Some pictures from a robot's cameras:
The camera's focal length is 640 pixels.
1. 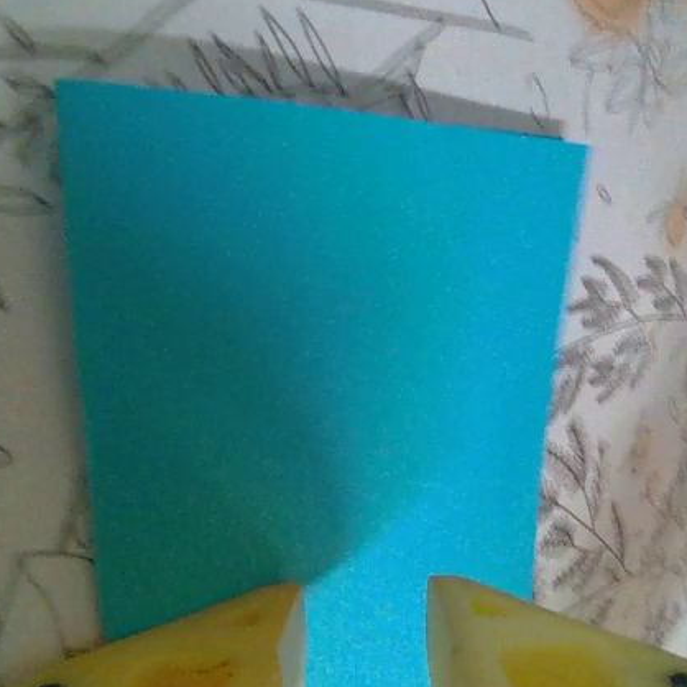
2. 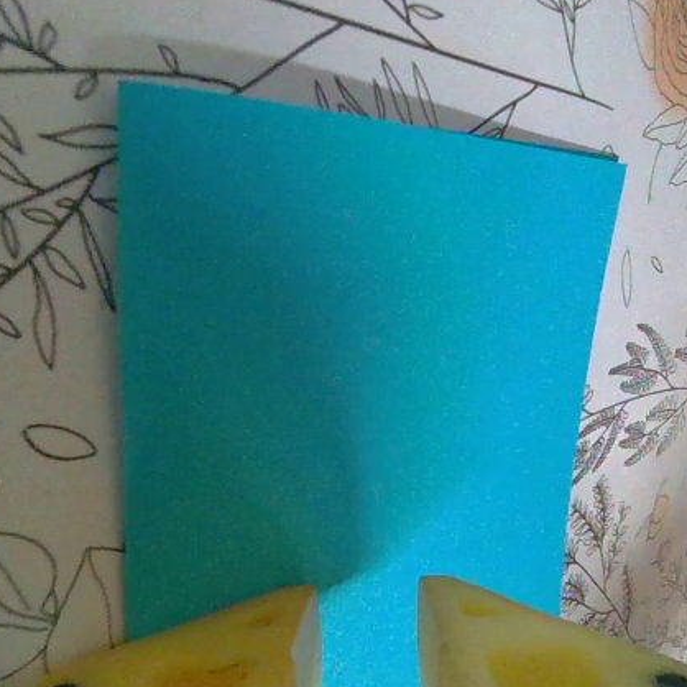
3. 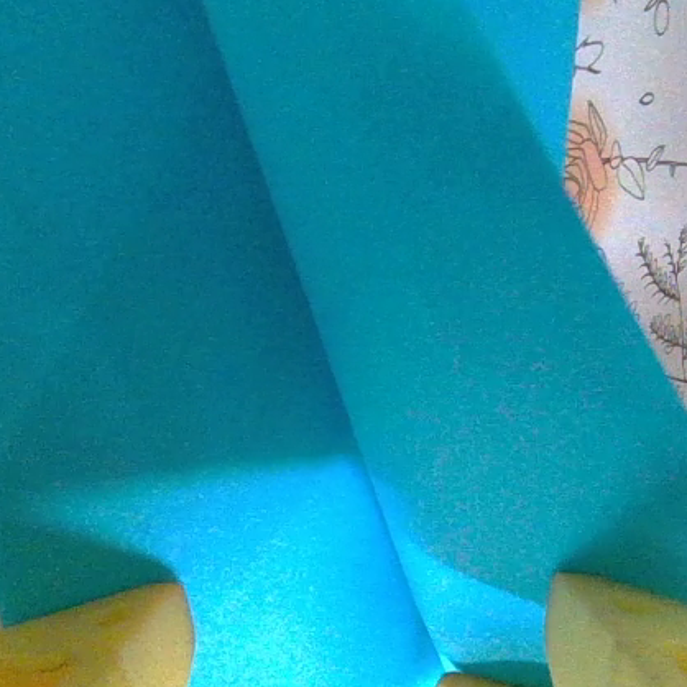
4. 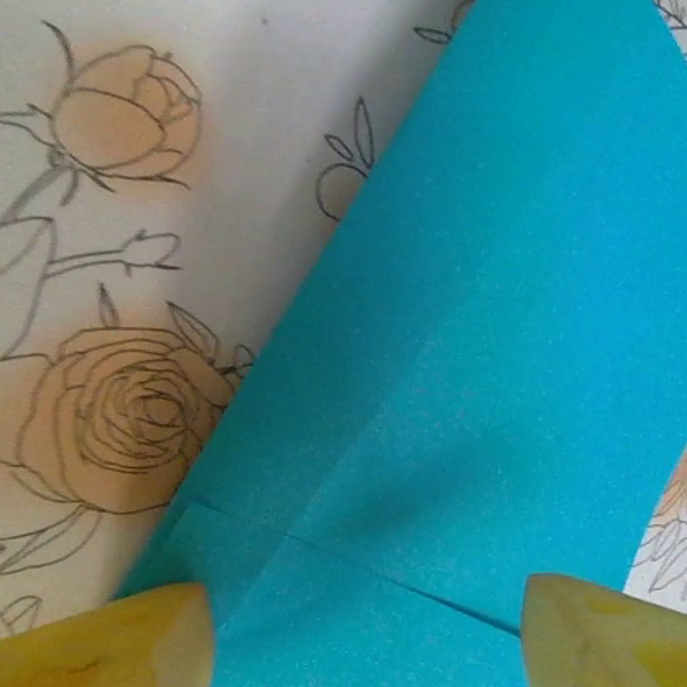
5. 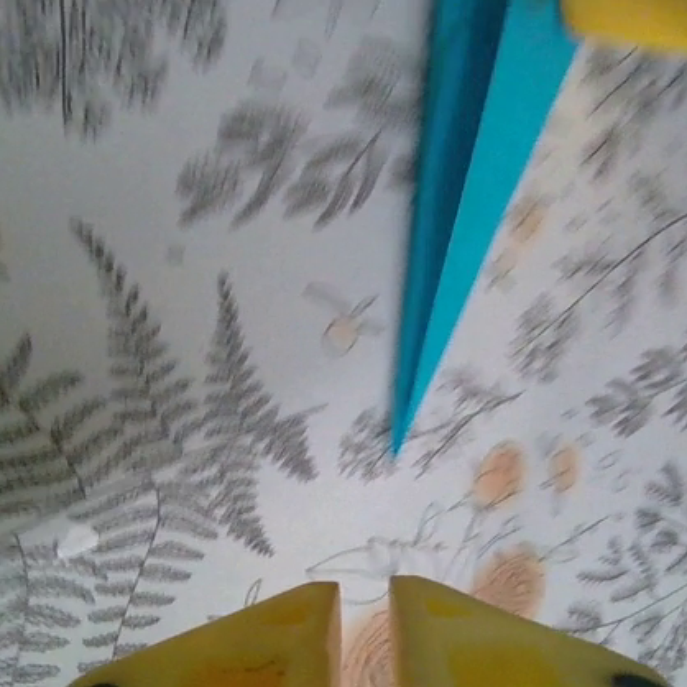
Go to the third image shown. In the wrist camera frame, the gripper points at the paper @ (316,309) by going up.
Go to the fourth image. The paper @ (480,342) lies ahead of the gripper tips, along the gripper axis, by 1 inch.
